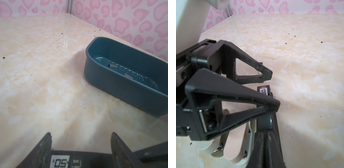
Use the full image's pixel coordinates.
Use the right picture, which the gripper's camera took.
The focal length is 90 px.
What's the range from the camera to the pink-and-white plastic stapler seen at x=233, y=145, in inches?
4.6 inches

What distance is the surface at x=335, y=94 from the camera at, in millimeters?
170 millimeters

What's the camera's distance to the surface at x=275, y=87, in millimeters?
207 millimeters

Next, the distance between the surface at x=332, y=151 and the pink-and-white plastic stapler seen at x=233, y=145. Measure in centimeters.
13.2 centimeters

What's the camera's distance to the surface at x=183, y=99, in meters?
0.077 meters

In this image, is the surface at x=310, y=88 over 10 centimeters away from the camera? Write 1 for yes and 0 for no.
1

